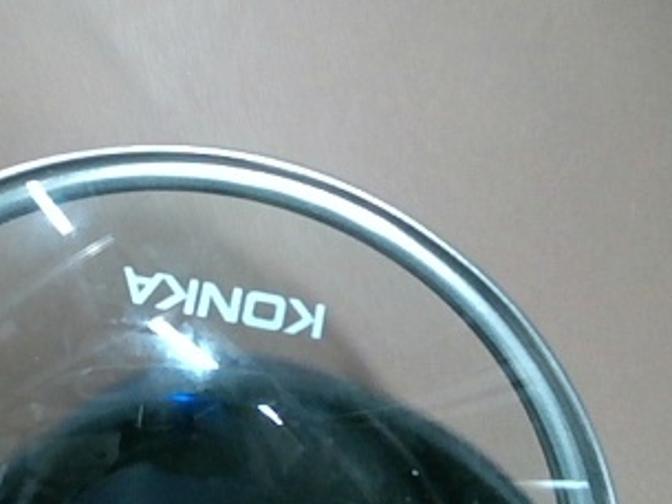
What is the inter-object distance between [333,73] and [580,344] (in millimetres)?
119

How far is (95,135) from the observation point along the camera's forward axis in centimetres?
26.3

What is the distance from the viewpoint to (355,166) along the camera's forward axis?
277 millimetres

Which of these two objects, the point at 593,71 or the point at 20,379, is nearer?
the point at 20,379

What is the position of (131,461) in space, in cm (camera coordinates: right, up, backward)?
(-3.9, -4.0, -15.8)

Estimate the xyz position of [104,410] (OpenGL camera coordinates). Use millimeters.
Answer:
(-44, -31, -160)

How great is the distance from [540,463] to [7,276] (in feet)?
0.56

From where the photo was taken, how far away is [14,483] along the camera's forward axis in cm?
15.7

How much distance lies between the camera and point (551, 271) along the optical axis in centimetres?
28.8

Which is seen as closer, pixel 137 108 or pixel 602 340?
pixel 137 108

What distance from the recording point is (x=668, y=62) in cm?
29.5

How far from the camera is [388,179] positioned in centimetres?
27.9

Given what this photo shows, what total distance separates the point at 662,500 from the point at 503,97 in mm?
142

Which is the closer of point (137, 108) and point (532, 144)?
point (137, 108)

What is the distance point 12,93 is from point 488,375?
176 mm

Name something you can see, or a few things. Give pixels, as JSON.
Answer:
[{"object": "lid", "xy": [166, 276]}]

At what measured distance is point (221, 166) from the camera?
154 mm

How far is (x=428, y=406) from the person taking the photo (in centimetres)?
28.0
